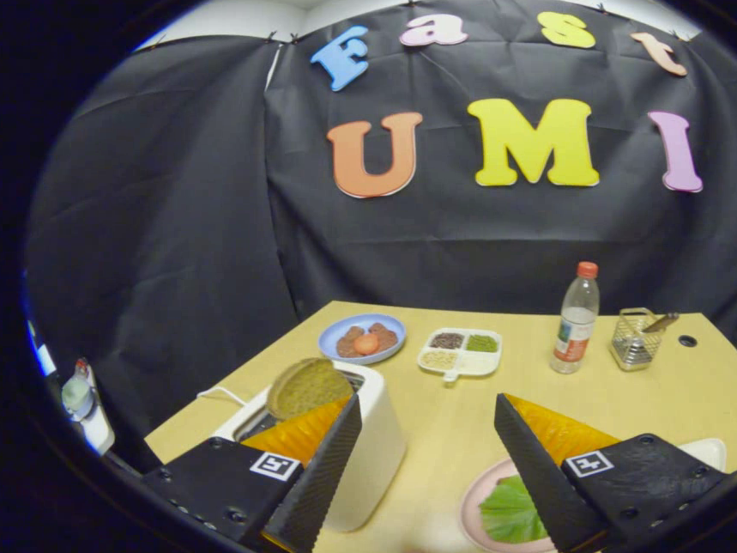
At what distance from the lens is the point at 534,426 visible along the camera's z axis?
8.8 centimetres

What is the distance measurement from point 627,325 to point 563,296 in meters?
0.33

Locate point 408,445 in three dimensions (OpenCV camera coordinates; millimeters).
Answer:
(40, 273, 318)

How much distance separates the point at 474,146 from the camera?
25.49 inches

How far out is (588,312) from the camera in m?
0.34

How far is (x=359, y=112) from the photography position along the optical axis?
29.64 inches

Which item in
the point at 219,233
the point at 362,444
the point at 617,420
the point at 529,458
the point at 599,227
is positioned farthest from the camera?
the point at 219,233

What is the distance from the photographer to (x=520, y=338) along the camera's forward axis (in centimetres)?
52.7

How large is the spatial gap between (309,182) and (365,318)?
538mm

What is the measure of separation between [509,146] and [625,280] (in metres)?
0.57

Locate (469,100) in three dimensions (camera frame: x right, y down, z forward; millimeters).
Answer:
(249, -587, 601)

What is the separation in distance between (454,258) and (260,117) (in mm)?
918

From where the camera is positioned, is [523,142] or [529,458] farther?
[523,142]

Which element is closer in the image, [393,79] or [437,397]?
[437,397]

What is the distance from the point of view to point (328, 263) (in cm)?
94.7

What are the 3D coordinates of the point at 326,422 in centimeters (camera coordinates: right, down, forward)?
(-2.6, 8.1, 11.9)

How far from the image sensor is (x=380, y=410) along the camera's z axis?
23.6cm

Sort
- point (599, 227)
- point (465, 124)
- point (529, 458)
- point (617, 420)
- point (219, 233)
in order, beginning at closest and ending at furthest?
1. point (529, 458)
2. point (617, 420)
3. point (599, 227)
4. point (465, 124)
5. point (219, 233)

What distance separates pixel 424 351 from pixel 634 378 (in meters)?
0.44

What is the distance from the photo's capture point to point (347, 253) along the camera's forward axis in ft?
2.92

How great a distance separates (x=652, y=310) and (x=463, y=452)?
2.663ft

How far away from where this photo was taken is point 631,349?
31.1 cm

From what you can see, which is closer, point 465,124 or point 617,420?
point 617,420
